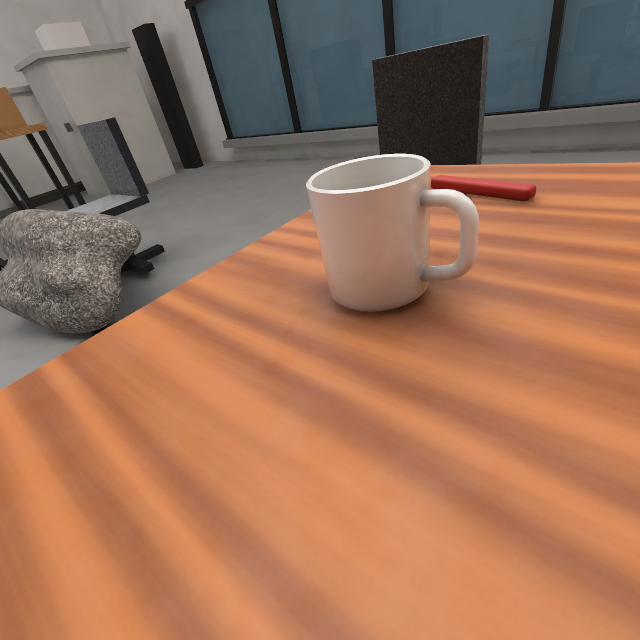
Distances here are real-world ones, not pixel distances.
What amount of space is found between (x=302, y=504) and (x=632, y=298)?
243 mm

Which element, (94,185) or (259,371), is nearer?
(259,371)

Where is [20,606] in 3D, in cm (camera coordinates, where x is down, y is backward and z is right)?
(12.0, -15.2, -12.5)

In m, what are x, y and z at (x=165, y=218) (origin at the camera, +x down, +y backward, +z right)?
(-1.011, -3.615, -1.539)

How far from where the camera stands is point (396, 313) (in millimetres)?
270

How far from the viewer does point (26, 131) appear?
149.92 inches

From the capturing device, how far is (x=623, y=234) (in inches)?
11.84

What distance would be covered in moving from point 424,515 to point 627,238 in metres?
0.291

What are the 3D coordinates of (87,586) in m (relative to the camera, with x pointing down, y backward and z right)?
(0.112, -0.153, -0.098)

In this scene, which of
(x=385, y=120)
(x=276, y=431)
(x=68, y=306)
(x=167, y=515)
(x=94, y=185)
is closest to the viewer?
(x=167, y=515)

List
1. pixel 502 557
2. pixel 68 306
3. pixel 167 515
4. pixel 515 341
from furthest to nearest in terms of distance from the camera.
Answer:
pixel 68 306 → pixel 515 341 → pixel 167 515 → pixel 502 557

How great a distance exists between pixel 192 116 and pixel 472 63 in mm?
5582

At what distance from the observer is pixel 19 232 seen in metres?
1.924

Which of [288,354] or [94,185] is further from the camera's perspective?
[94,185]

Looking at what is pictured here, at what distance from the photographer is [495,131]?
10.738ft

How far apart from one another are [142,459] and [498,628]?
0.180 m

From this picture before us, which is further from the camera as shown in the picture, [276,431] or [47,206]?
[47,206]

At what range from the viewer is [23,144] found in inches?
199.64

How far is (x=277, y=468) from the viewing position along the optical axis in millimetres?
182

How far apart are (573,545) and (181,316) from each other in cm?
30.4

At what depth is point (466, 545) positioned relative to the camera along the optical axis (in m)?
0.140

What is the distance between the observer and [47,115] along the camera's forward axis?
494.4 centimetres

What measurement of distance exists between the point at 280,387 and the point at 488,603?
144mm
